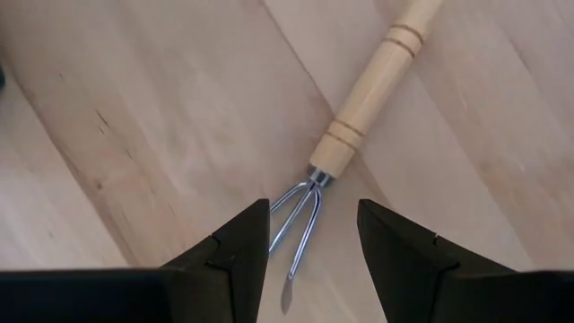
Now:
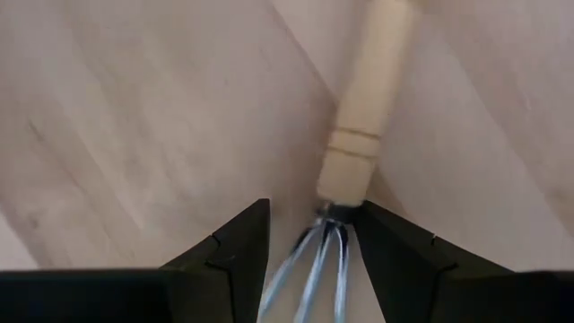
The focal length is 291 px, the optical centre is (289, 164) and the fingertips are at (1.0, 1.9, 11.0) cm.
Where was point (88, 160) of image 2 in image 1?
[140, 138]
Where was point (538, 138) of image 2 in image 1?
[471, 129]
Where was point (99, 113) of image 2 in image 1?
[151, 105]
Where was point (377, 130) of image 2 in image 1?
[362, 130]
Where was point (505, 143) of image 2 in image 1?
[448, 133]
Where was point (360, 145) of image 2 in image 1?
[349, 136]
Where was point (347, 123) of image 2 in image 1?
[343, 118]
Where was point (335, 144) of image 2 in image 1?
[332, 131]
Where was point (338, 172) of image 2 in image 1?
[328, 150]
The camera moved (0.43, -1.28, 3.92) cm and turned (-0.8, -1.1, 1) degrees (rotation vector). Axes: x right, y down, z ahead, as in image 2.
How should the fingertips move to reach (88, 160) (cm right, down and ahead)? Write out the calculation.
In image 1: (140, 138)
Lens distortion: small
Corrected for the turn = (140, 138) rotated by (0.8, 1.1, -1) degrees = (146, 137)
Parallax in x = 146 - 88 = 58 px
Pixels from centre = 146 - 289 = -143 px
Depth = (focal length * move right - pixels from centre * move ahead) / parallax = (291 * 0.43 - (-143) * 3.92) / 58 = (125.13 - (-560.56)) / 58 = 685.69 / 58 = 11.8 cm
Right of the camera = (x - centre x) * depth / focal length = (88 - 289) * 11.8 / 291 = -8.2 cm
Down from the camera = (y - centre y) * depth / focal length = (160 - 164) * 11.8 / 291 = -0.2 cm
Offset = (right, down, depth) - fingertips = (-8.2, -0.2, 11.8) - (1.0, 1.9, 11.0) = (-9.2, -2.1, 0.8) cm
Would the fingertips close on that exact spot? no
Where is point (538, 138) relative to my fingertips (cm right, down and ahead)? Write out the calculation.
In image 1: (471, 129)
Lens distortion: small
Corrected for the turn = (471, 129) rotated by (0.8, 1.1, -1) degrees = (479, 121)
Parallax in x = 479 - 538 = -59 px
Pixels from centre = 479 - 289 = 190 px
Depth = (focal length * move right - pixels from centre * move ahead) / parallax = (291 * 0.43 - 190 * 3.92) / (-59) = (125.13 - 744.8) / (-59) = -619.67 / (-59) = 10.5 cm
Right of the camera = (x - centre x) * depth / focal length = (538 - 289) * 10.5 / 291 = 9.0 cm
Down from the camera = (y - centre y) * depth / focal length = (138 - 164) * 10.5 / 291 = -0.9 cm
Offset = (right, down, depth) - fingertips = (9.0, -0.9, 10.5) - (1.0, 1.9, 11.0) = (8.0, -2.8, -0.5) cm
Would the fingertips close on that exact spot? no
